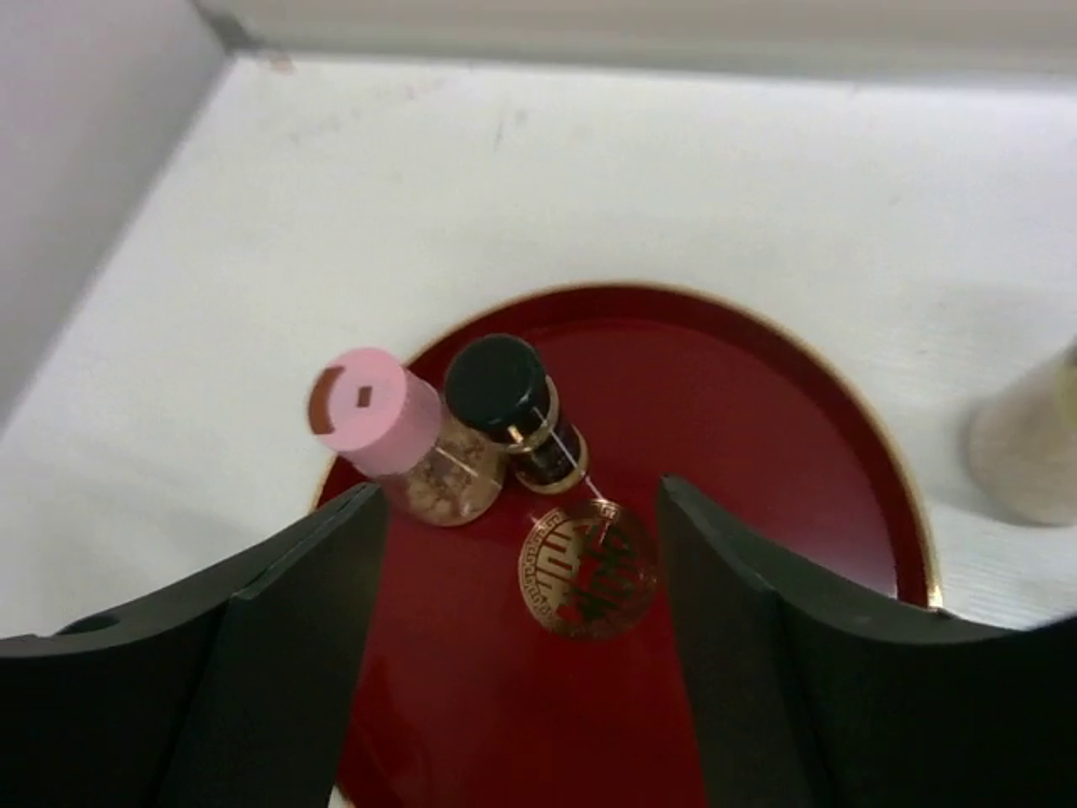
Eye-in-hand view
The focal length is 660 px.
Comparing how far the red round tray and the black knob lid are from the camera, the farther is the red round tray.
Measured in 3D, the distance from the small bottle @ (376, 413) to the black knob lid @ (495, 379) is 2 inches.
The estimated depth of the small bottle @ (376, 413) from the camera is 10 inches.
